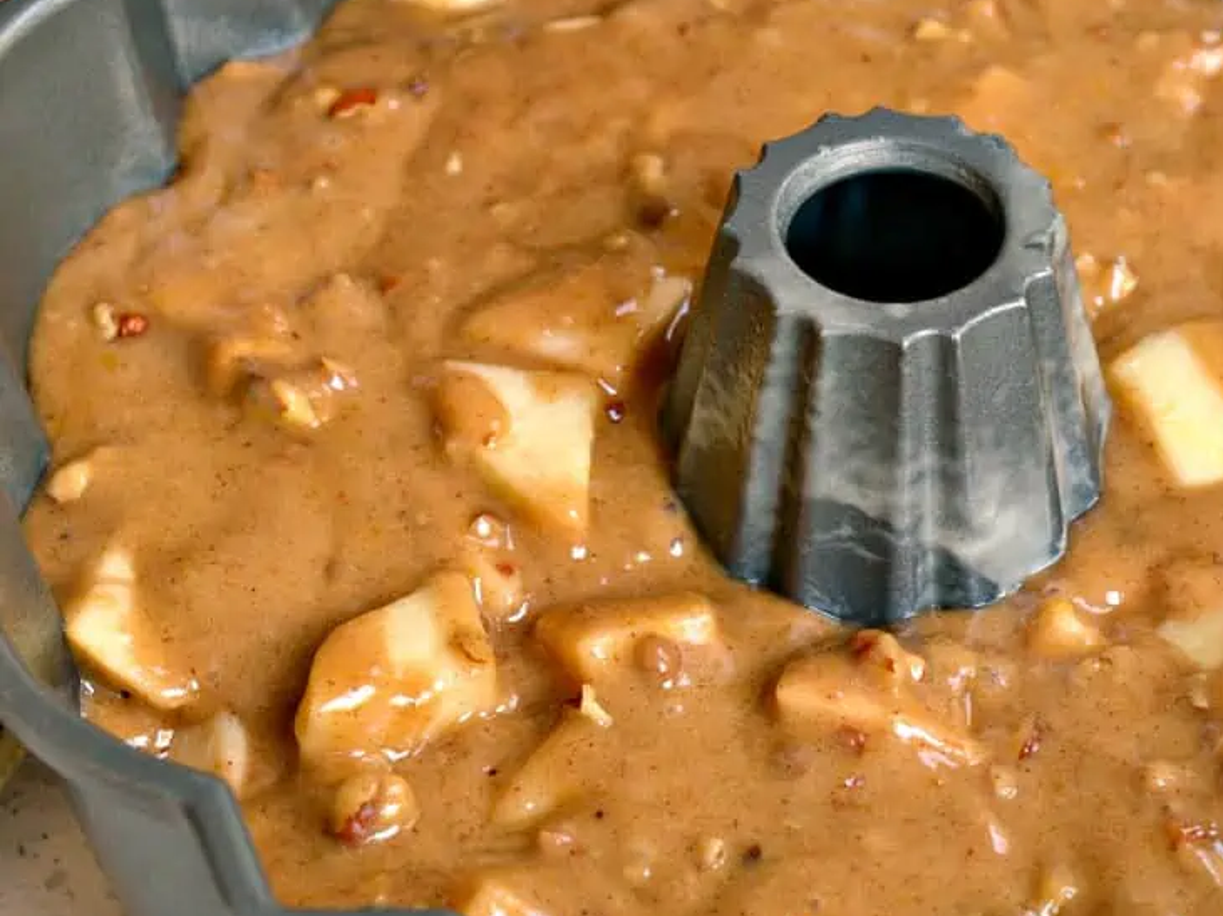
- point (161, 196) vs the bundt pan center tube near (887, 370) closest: The bundt pan center tube near (887, 370)
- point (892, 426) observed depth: 469 mm
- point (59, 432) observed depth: 503 mm
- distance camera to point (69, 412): 505 mm
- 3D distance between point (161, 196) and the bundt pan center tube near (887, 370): 135 mm
